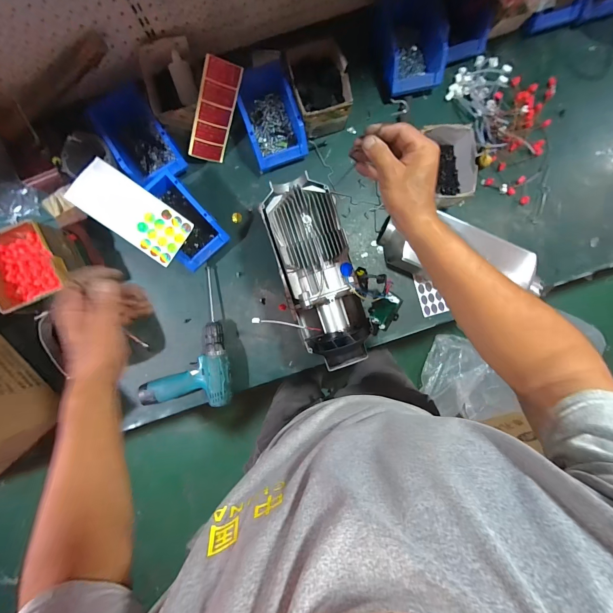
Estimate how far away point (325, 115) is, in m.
0.592
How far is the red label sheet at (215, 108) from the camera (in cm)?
60.9
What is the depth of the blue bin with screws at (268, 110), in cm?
64.9
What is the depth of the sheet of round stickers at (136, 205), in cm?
60.7
